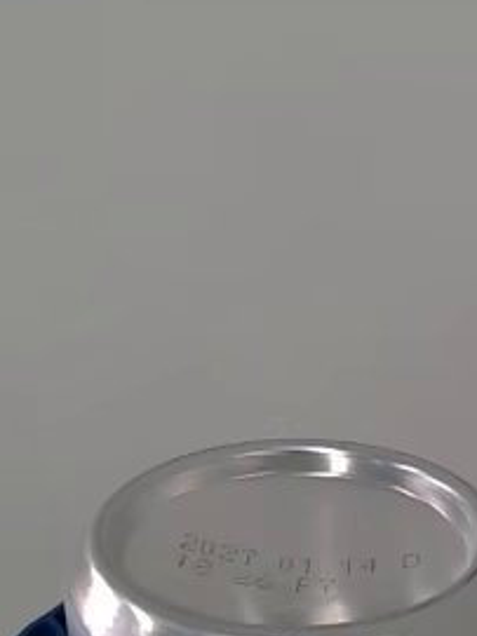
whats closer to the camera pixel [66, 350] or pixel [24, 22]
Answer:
pixel [24, 22]
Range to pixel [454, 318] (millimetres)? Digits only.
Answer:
255
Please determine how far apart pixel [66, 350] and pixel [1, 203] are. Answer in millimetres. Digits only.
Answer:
60
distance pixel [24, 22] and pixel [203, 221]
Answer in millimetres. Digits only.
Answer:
83
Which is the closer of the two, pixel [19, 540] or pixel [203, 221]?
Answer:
pixel [203, 221]
